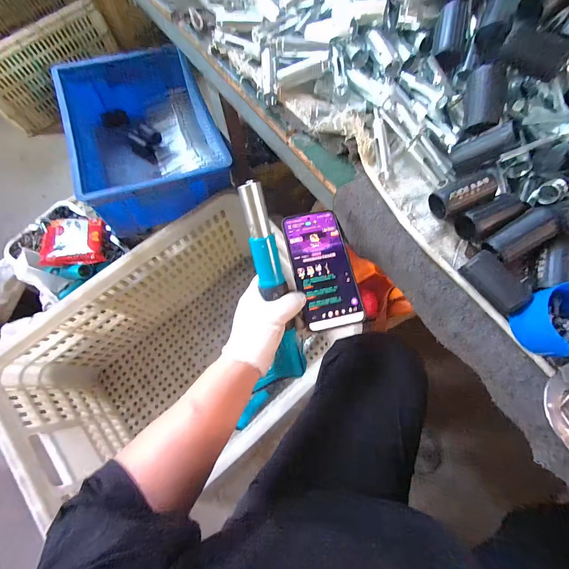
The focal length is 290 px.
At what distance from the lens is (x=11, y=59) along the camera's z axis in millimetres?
1012

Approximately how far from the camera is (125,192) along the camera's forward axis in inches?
22.61

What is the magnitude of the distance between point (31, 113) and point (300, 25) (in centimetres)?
126.5

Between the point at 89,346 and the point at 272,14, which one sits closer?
the point at 272,14

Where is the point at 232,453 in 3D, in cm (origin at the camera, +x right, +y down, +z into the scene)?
(-9.2, 29.8, 51.5)

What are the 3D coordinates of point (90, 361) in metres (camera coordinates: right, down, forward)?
(-0.559, 0.223, 0.839)

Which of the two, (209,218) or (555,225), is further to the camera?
(209,218)

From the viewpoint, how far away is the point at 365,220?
1.151ft

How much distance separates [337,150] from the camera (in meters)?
0.377

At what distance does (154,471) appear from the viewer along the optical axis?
285 millimetres

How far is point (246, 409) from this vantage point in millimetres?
790

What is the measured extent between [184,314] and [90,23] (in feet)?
3.848

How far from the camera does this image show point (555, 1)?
0.987ft

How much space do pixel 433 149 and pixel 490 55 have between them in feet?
0.405

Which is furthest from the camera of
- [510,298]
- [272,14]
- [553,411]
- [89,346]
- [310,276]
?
[89,346]

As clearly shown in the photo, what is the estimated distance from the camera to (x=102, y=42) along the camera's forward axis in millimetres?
1150

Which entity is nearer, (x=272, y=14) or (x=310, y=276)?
(x=310, y=276)

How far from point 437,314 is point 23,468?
71.4 centimetres

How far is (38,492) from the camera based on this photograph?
50.9 centimetres

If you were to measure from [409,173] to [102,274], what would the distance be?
1.987ft

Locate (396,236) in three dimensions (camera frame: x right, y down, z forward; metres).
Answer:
(0.130, -0.056, 0.340)

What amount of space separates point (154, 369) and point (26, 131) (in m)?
1.098

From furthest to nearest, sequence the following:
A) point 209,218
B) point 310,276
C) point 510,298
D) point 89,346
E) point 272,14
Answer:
point 89,346 > point 209,218 > point 272,14 > point 310,276 > point 510,298
